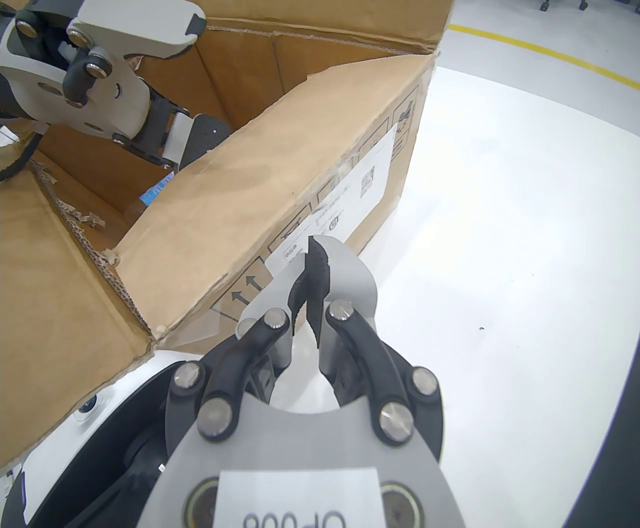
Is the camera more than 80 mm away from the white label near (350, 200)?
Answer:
yes
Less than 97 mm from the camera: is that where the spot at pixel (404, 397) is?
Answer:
yes
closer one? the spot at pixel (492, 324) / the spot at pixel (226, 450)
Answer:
the spot at pixel (226, 450)
